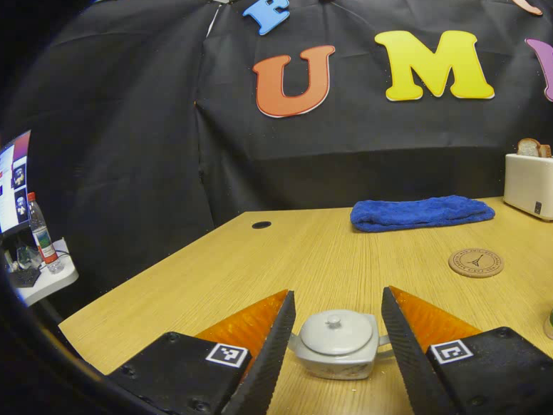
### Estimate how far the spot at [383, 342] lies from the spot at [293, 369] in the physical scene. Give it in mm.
I'd say 97mm.

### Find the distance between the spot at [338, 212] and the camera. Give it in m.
0.641m from the camera.

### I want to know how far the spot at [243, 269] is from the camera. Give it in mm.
394mm from the camera.

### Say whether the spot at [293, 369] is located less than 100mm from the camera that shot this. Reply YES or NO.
NO

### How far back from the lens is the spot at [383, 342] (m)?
0.123m from the camera.

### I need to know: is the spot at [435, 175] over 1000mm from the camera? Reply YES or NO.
NO

